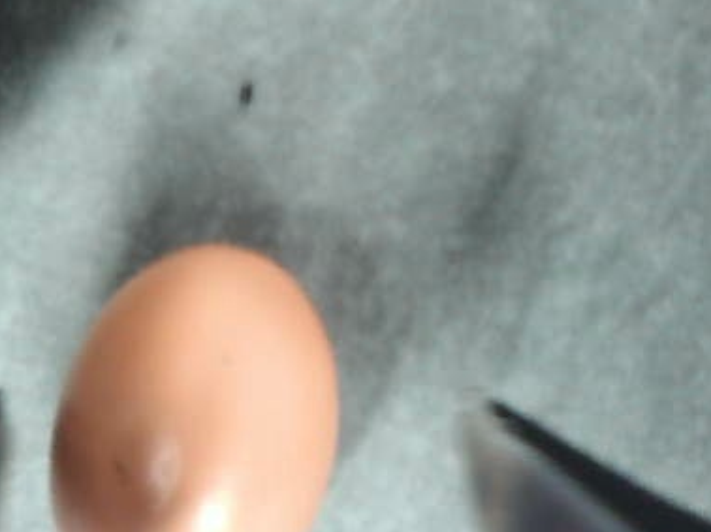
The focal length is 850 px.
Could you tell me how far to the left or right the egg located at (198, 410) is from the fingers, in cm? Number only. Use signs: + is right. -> -0.5
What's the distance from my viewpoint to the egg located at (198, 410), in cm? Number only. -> 11.9
